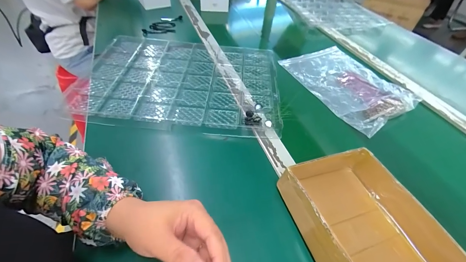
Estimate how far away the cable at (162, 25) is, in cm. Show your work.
Edge pixels: (142, 34), (182, 16)
Real span ≈ 14.3 cm
Apparent span = √((182 − 142)² + (34 − 16)²) = 44 px
Focal length ≈ 210 px
Distance = focal length × real span / apparent span = 210 × 14.3 / 44 = 68.2 cm
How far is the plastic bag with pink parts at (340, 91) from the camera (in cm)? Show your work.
Edge pixels: (279, 60), (380, 129)
Real span ≈ 31.6 cm
Apparent span = √((380 − 279)² + (129 − 60)²) = 122 px
Distance = focal length × real span / apparent span = 210 × 31.6 / 122 = 54.4 cm
